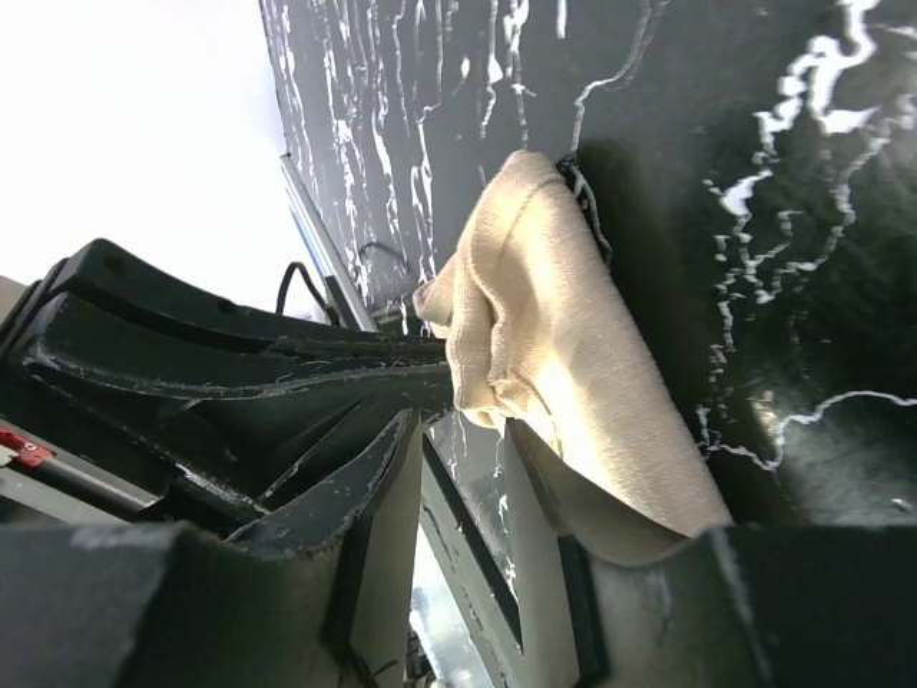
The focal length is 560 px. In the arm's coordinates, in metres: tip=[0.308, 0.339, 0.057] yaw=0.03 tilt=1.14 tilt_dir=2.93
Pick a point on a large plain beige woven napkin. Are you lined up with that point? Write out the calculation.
Large plain beige woven napkin: at (546, 350)
Where the gripper would land if it went straight down: (542, 394)
Error right in the image ≈ -0.002 m
Error up in the image ≈ 0.014 m
Image right, in the arm's axes = (cos(yaw), sin(yaw)) = (cos(0.03), sin(0.03)) = (1.000, 0.030)
Image up, in the arm's axes = (-sin(yaw), cos(yaw)) = (-0.030, 1.000)
Move = error right * image right + error up * image up = -0.002 * (1.000, 0.030) + 0.014 * (-0.030, 1.000) = (-0.002, 0.014) m
Goal = tip + move = (0.308, 0.339) + (-0.002, 0.014) = (0.306, 0.353) m
Distance to move = sqrt((-0.002)^2 + 0.014^2) = 0.014 m
Lined up (within 0.02 m)? 0.014 < 0.02, so yes
